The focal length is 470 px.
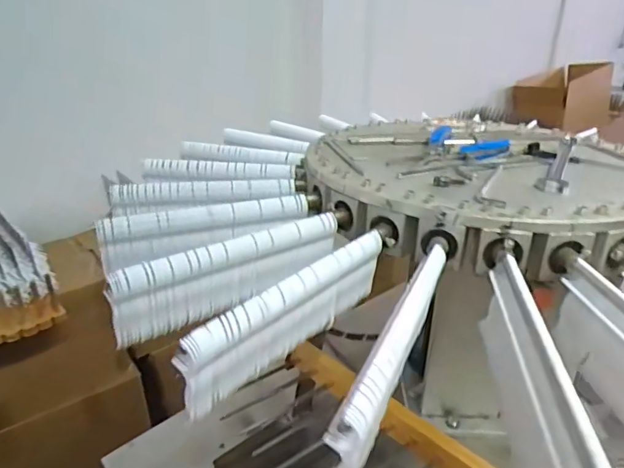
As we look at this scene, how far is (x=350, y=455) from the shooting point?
0.243m

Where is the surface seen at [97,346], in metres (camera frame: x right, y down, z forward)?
(-0.559, 0.293, 1.222)

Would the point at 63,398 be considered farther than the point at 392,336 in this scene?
Yes

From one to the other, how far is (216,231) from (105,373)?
98.7 centimetres

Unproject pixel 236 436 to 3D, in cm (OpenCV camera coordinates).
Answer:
(-10.1, 26.9, 62.4)

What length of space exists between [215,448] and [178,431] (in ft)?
0.170

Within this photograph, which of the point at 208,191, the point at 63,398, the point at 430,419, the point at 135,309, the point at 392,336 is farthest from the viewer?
the point at 63,398

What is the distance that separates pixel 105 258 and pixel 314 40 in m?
1.579

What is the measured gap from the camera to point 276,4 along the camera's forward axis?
1.577 metres

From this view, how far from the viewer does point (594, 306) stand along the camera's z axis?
0.355 meters

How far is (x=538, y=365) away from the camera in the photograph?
27.1cm

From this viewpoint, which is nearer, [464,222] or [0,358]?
[464,222]

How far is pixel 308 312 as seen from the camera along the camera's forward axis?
1.229 feet

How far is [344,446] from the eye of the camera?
0.241 metres

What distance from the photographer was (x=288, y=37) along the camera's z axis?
1706 millimetres

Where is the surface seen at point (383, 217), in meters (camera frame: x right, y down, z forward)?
(0.067, -0.015, 0.443)

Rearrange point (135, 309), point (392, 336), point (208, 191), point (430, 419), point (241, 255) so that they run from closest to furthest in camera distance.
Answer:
point (392, 336) < point (135, 309) < point (241, 255) < point (208, 191) < point (430, 419)

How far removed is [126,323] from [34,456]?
47.92 inches

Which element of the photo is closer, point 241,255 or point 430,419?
point 241,255

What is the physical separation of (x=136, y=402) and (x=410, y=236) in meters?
1.242

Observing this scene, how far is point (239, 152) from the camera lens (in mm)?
699

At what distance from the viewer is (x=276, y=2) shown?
5.151ft

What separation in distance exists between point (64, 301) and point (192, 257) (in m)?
0.863
